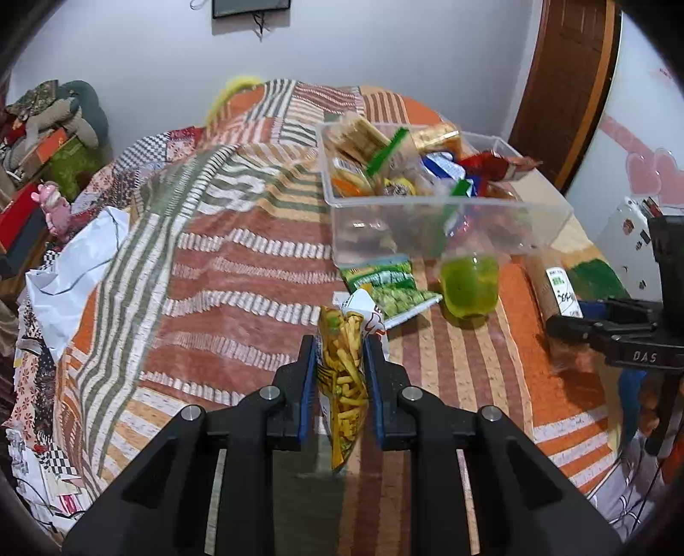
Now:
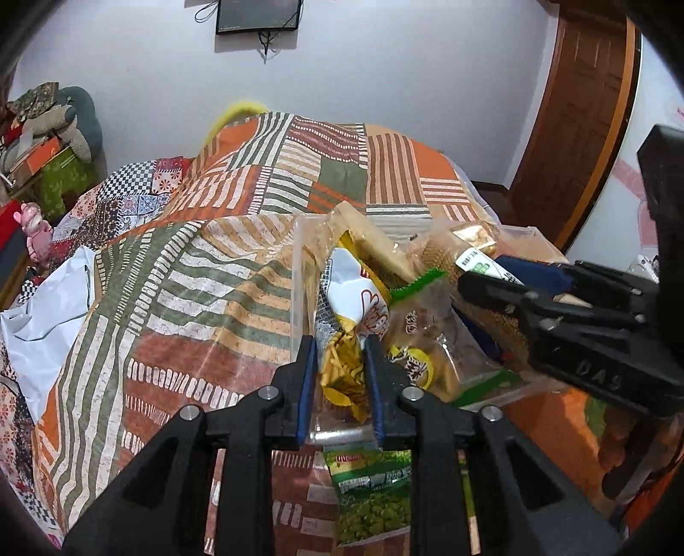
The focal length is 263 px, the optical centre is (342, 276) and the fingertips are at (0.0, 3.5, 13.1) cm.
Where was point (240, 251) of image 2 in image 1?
[268, 164]
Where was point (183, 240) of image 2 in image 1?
[224, 155]
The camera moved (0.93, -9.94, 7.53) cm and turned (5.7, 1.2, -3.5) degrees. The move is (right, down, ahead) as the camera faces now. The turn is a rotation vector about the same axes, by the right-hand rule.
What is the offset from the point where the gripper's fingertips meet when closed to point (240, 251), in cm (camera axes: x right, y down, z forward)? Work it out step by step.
Same point in image 1: (268, 164)
Lens distortion: too large to triangulate
Depth ≈ 26.3 cm
Right of the camera ≈ -10.8 cm
Down from the camera ≈ -2.7 cm
Offset = (right, down, depth) - fingertips = (-10.8, -2.7, 26.3) - (0.0, 3.5, 13.1) = (-10.8, -6.2, 13.2) cm
Is that point where the fingertips would close? no
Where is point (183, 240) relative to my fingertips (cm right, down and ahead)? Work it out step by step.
Same point in image 1: (224, 155)
Lens distortion: too large to triangulate
Depth ≈ 22.5 cm
Right of the camera ≈ -15.9 cm
Down from the camera ≈ -3.6 cm
Offset = (right, down, depth) - fingertips = (-15.9, -3.6, 22.5) - (0.0, 3.5, 13.1) = (-15.9, -7.1, 9.4) cm
Is that point where the fingertips would close? no
